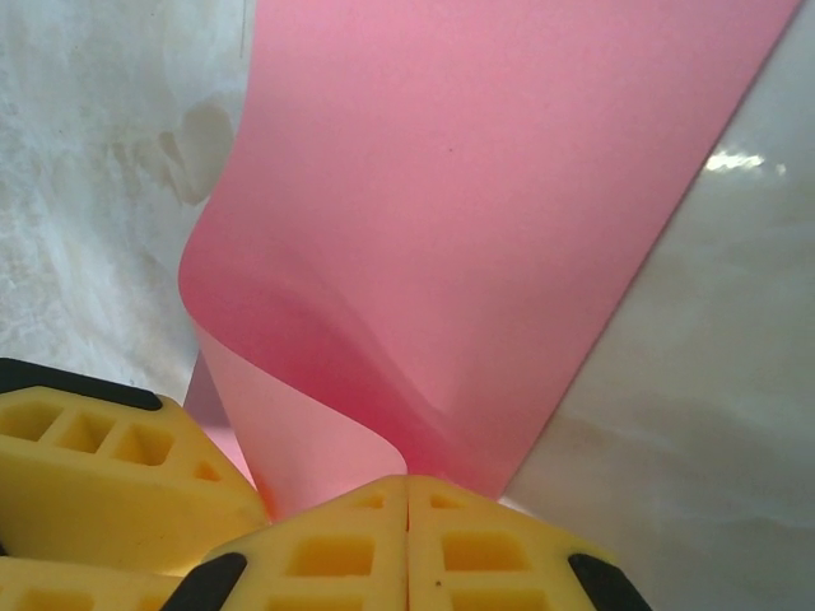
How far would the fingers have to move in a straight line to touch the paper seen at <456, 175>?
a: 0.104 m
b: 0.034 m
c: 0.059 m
c

